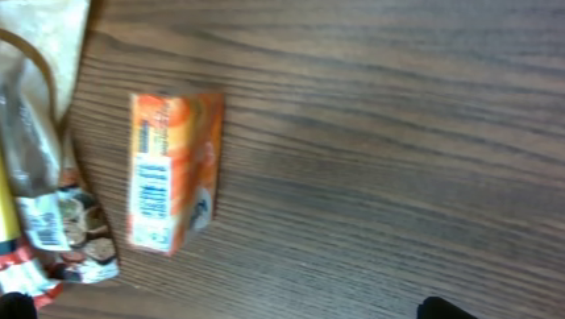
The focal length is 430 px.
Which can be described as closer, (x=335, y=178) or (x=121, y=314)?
(x=335, y=178)

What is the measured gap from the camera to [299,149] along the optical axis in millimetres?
221

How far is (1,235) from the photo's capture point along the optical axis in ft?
0.711

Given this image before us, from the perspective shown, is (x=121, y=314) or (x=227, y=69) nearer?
(x=227, y=69)

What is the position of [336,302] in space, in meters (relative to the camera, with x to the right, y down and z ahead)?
(0.028, 0.076, 0.233)

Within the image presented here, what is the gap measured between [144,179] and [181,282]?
0.097 meters

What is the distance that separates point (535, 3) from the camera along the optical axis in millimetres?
187

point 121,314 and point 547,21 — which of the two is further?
point 121,314

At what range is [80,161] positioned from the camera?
0.837ft

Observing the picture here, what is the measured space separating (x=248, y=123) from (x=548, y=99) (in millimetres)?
133

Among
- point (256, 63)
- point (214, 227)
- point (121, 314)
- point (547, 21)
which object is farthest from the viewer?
point (121, 314)

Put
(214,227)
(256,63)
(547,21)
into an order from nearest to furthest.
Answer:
(547,21)
(256,63)
(214,227)

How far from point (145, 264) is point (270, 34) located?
0.157m

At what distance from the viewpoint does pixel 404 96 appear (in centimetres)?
20.5

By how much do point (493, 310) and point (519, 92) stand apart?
0.333 ft

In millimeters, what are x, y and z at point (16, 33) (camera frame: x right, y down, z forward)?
(-141, -67, 210)

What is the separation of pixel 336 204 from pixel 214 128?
7.3 centimetres

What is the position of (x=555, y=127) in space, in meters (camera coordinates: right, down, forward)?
(0.113, -0.014, 0.194)

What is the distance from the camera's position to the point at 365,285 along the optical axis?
0.227m

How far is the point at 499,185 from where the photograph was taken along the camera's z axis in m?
0.203

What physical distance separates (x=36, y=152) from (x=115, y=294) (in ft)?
0.349

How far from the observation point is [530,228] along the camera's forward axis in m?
0.204

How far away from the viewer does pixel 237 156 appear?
23.0 centimetres
